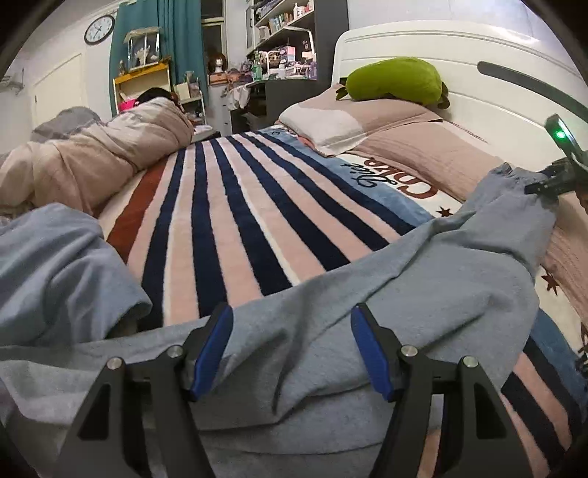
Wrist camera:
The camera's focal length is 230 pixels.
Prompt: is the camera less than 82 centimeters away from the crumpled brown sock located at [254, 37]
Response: Crumpled brown sock not visible

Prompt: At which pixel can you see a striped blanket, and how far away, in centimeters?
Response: [228, 220], 33 centimeters

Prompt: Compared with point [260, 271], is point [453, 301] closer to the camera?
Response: Yes

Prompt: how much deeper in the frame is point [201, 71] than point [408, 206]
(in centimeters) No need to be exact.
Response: ~139 centimeters

